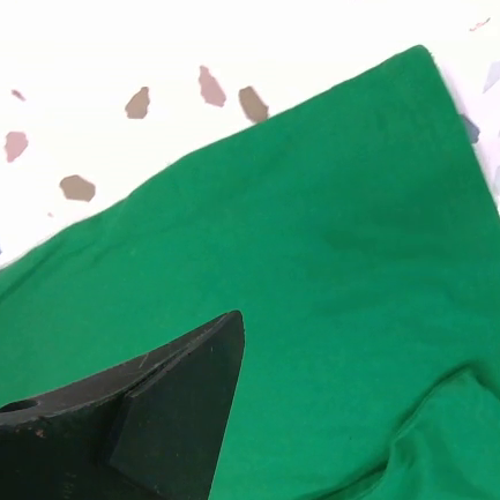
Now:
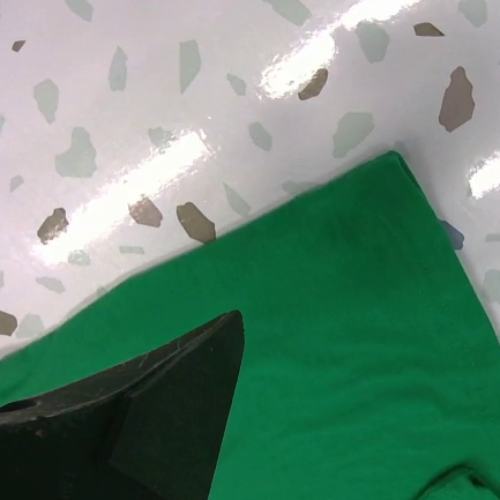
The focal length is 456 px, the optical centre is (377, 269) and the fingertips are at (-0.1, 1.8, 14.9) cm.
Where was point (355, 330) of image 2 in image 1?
[378, 214]
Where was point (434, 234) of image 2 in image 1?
[454, 128]
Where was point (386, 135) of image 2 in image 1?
[416, 29]
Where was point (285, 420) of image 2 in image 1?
[310, 303]
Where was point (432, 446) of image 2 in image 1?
[441, 341]
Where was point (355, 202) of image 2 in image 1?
[386, 90]
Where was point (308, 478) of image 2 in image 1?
[325, 368]
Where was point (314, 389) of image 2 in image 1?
[338, 272]
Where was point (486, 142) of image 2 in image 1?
out of view
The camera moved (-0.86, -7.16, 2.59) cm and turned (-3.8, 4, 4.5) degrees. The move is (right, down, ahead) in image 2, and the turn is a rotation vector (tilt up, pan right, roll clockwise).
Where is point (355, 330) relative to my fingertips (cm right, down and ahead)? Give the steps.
Match in image 1: (378, 214)
Lens distortion: small
Without the rotation = (378, 214) rotated by (3.8, -4, -4.5) degrees = (340, 184)
Parallax in y = 184 - 330 = -146 px
Pixels from centre = 184 - 269 = -85 px
Depth = (focal length * move down - pixels from centre * move ahead) / parallax = (456 * (-7.16) - (-85) * 2.59) / (-146) = (-3264.96 - (-220.15)) / (-146) = -3044.81 / (-146) = 20.9 cm
Right of the camera = (x - centre x) * depth / focal length = (355 - 377) * 20.9 / 456 = -1.0 cm
Down from the camera = (y - centre y) * depth / focal length = (330 - 269) * 20.9 / 456 = 2.8 cm
Offset = (right, down, depth) - fingertips = (-1.0, 2.8, 20.9) - (-0.1, 1.8, 14.9) = (-0.9, 1.0, 6.0) cm
Between the fingers? no
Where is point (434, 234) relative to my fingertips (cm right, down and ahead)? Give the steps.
Match in image 1: (454, 128)
Lens distortion: small
Without the rotation = (454, 128) rotated by (3.8, -4, -4.5) degrees = (410, 91)
Parallax in y = 91 - 234 = -143 px
Pixels from centre = 91 - 269 = -178 px
Depth = (focal length * move down - pixels from centre * move ahead) / parallax = (456 * (-7.16) - (-178) * 2.59) / (-143) = (-3264.96 - (-461.02)) / (-143) = -2803.94 / (-143) = 19.6 cm
Right of the camera = (x - centre x) * depth / focal length = (434 - 377) * 19.6 / 456 = 2.5 cm
Down from the camera = (y - centre y) * depth / focal length = (234 - 269) * 19.6 / 456 = -1.5 cm
Offset = (right, down, depth) - fingertips = (2.5, -1.5, 19.6) - (-0.1, 1.8, 14.9) = (2.6, -3.3, 4.7) cm
Between the fingers? no
